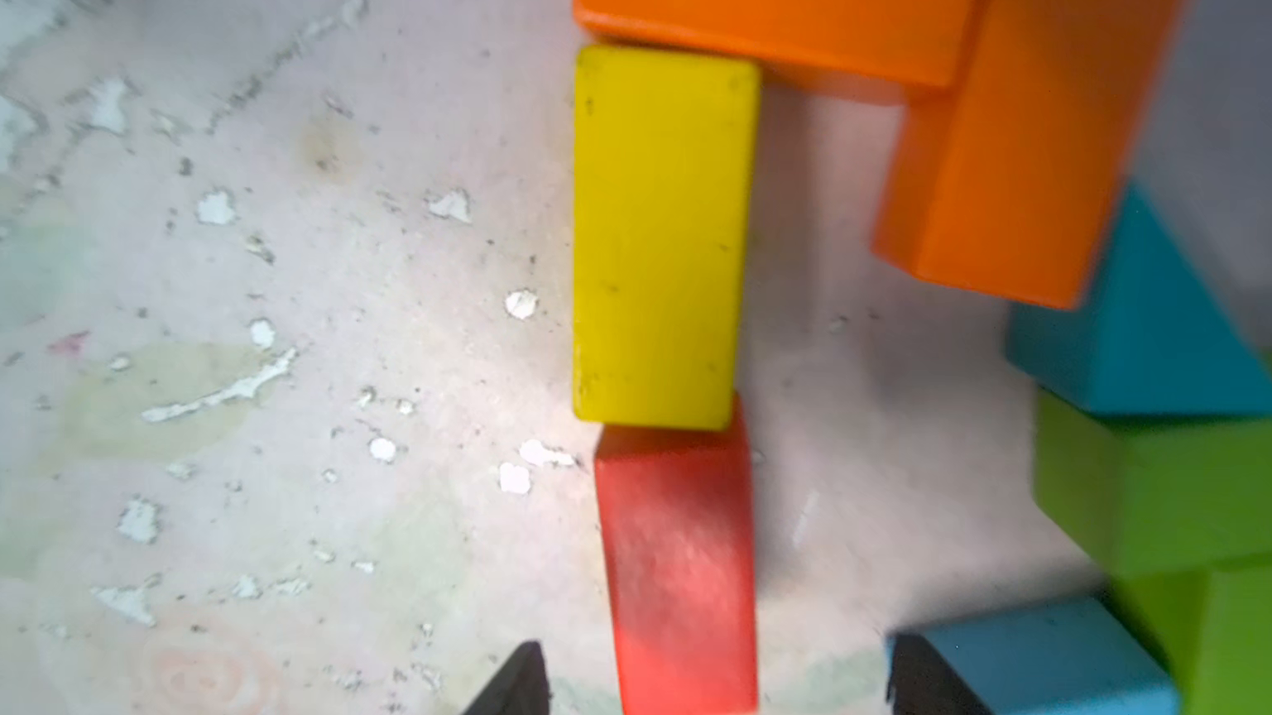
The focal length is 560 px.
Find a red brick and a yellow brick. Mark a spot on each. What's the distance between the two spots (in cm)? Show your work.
Red brick: pixel (679, 570), depth ≈ 10.9 cm
Yellow brick: pixel (664, 234), depth ≈ 9.3 cm
Difference in the image plane ≈ 5.8 cm
Depth difference = 10.9 - 9.3 = 1.6 cm
Straight-line distance = sqrt(difference in the image plane^2 + depth difference^2) = sqrt(5.8^2 + 1.6^2) = 6.0 cm
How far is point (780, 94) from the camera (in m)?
0.11
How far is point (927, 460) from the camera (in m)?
0.14
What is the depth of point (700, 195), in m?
0.09
